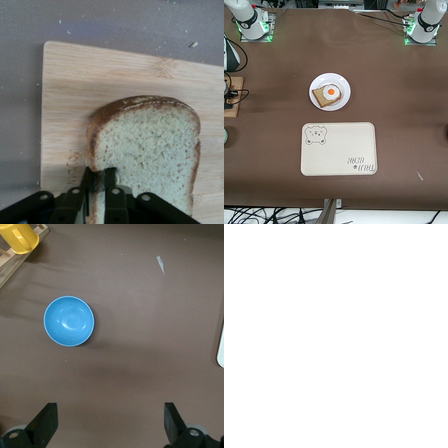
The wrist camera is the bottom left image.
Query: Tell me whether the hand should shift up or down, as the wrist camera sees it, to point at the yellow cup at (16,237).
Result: up
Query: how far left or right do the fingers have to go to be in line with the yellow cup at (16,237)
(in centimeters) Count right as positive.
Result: -23
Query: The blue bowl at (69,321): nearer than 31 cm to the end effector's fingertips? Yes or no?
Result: no
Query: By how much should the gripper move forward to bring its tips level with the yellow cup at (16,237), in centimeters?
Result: 27
